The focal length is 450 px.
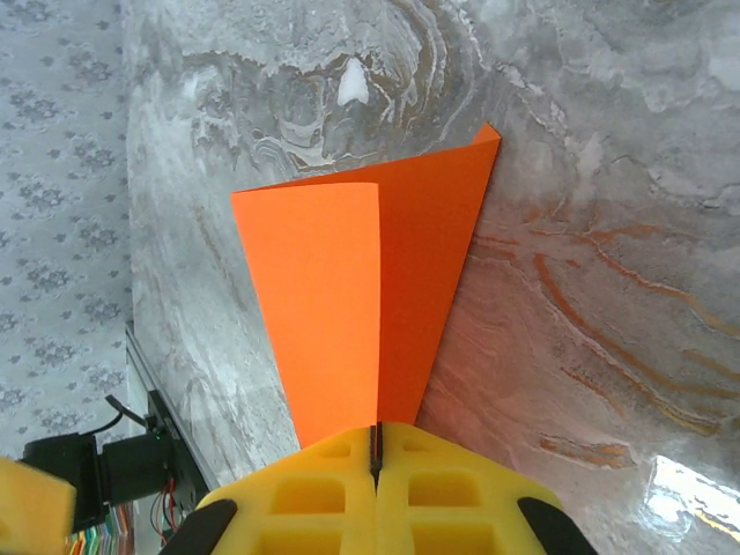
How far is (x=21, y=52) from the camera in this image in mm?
560

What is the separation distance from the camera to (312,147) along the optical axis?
205 mm

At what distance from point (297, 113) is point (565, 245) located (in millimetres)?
150

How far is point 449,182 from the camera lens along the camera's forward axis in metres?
0.12

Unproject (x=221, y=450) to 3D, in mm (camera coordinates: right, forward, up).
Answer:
(-119, 355, -136)

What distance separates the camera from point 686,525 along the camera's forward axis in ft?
0.31

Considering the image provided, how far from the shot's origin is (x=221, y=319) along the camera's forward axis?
0.33 m

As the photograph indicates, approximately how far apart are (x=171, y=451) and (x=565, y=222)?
470 millimetres

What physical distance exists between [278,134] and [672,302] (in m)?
0.20

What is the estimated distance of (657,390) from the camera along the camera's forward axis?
0.318ft

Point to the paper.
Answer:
[337, 301]

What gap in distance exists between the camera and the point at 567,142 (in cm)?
10.9

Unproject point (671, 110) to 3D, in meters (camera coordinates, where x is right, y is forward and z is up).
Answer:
(0.061, 0.091, 0.034)

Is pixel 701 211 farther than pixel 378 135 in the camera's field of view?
No

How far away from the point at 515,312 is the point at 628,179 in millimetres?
44

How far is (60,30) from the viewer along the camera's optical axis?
1.889 feet

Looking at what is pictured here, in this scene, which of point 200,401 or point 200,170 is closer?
point 200,170

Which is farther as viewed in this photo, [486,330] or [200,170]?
[200,170]
